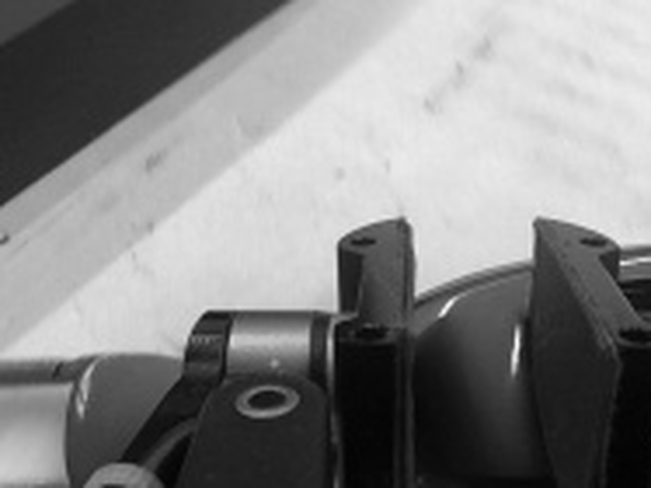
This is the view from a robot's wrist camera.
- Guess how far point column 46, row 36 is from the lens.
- 131 mm.
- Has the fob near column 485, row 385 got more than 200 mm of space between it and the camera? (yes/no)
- No.
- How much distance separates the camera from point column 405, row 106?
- 159 mm.
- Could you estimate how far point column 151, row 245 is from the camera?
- 140 mm.
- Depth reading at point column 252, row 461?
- 65 mm.
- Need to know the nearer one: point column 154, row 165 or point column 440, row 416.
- Point column 440, row 416.
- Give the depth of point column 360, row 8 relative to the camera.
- 176 mm.
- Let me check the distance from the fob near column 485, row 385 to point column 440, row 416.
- 8 mm.
